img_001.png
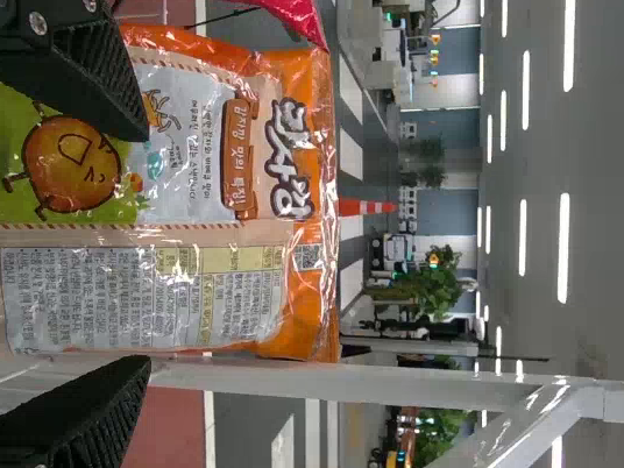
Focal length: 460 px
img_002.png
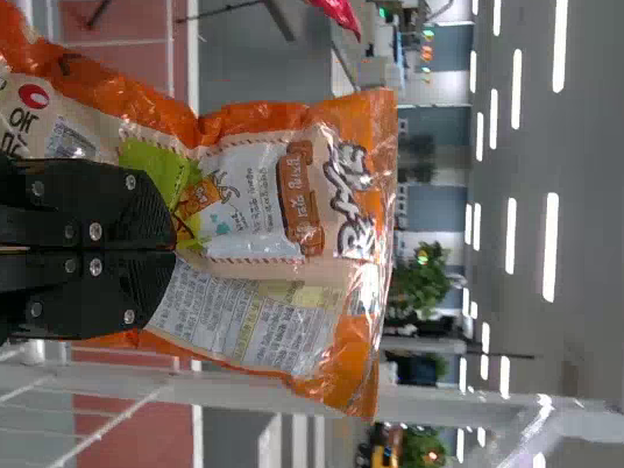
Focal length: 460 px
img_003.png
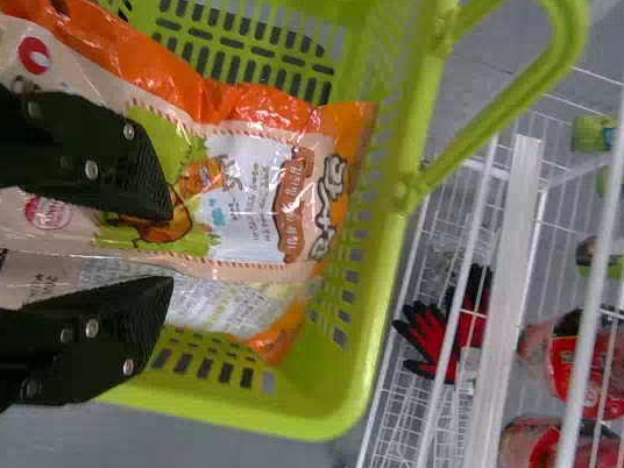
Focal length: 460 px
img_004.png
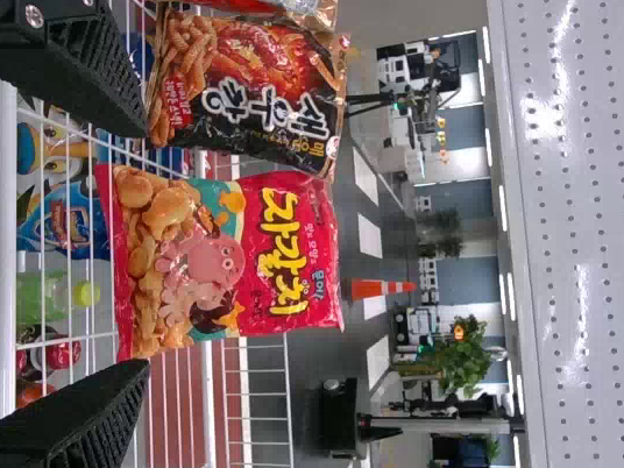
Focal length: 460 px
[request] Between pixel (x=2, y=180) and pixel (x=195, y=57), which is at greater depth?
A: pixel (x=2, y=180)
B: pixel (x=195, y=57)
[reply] B
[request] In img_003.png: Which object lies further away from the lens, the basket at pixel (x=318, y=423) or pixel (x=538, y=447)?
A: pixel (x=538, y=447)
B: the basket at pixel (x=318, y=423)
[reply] A
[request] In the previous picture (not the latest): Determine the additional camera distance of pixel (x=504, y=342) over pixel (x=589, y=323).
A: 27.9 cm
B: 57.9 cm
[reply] A
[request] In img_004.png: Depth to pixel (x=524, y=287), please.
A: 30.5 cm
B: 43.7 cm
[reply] B
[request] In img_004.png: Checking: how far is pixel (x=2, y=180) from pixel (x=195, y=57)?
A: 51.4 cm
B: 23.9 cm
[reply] B
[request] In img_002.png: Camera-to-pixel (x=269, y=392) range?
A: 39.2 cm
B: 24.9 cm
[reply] B
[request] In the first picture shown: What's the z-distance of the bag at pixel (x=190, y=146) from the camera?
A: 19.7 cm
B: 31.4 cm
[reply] A
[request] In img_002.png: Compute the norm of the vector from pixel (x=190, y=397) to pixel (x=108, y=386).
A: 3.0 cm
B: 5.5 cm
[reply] B
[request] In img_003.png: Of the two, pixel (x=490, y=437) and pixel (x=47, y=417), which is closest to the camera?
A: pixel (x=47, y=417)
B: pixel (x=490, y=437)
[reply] B
